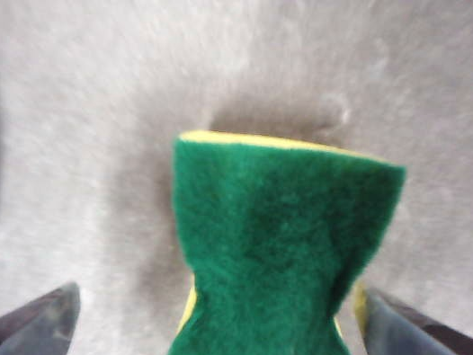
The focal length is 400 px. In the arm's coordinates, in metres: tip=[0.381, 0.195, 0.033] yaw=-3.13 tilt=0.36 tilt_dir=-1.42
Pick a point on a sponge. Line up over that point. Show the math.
Sponge: at (279, 270)
Spot straight below the gripper: (218, 292)
Gap right in the picture ≈ 0.018 m
Gap up in the picture ≈ 0.009 m
Picture right, in the arm's axes = (cos(yaw), sin(yaw)) = (cos(-3.13), sin(-3.13)) = (-1.000, -0.012)
Picture up, in the arm's axes = (-sin(yaw), cos(yaw)) = (0.012, -1.000)
Move = gap right × picture right + gap up × picture up = 0.018 × (-1.000, -0.012) + 0.009 × (0.012, -1.000) = (-0.018, -0.009) m
Goal = tip + move = (0.381, 0.195) + (-0.018, -0.009) = (0.363, 0.186) m
Length of the move = √((-0.018)² + (-0.009)²) = 0.02012 m
Already lined up (within 0.02 m)? 0.02012 ≥ 0.02, so no
